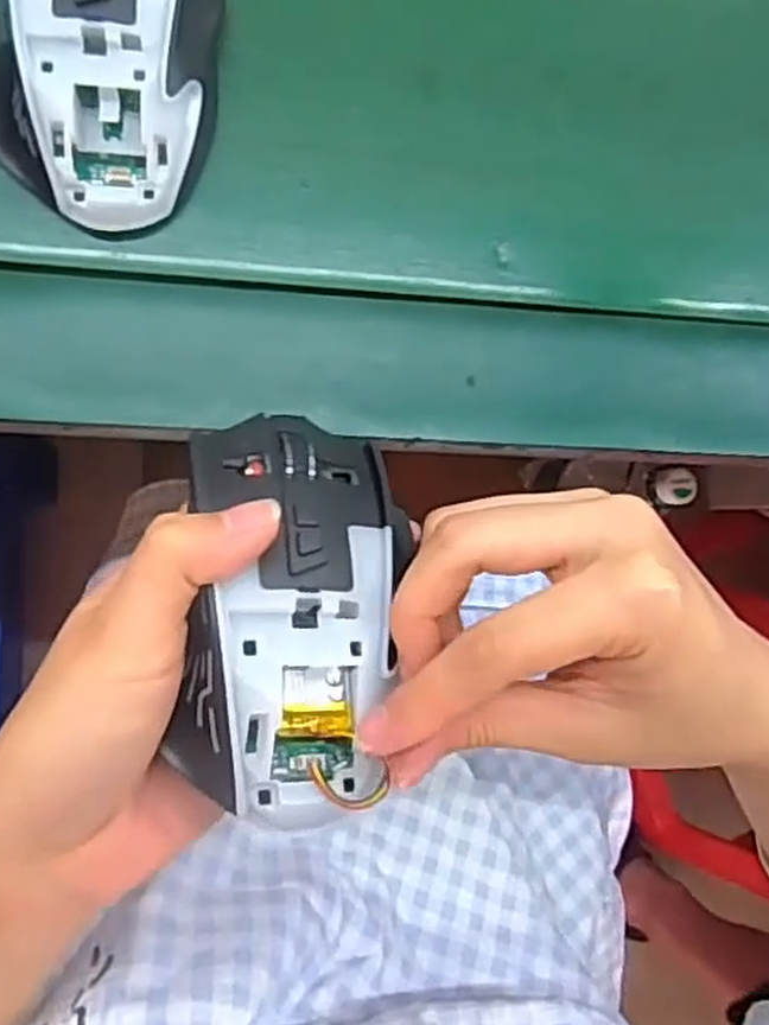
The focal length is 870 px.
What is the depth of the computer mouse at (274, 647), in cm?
23.7
